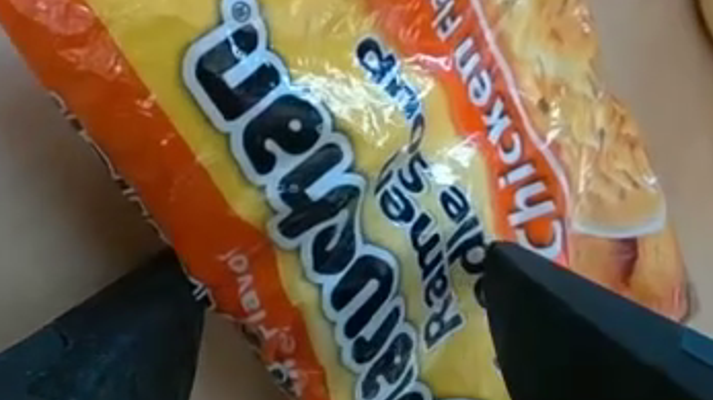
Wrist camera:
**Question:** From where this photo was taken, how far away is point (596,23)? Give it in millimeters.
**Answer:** 195mm

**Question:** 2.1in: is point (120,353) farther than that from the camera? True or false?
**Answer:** true

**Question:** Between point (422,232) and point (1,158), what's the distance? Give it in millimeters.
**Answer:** 62mm

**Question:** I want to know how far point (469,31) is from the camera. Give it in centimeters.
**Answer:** 11.2cm

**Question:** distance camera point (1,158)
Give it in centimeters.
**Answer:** 8.9cm

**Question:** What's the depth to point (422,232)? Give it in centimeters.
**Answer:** 10.2cm

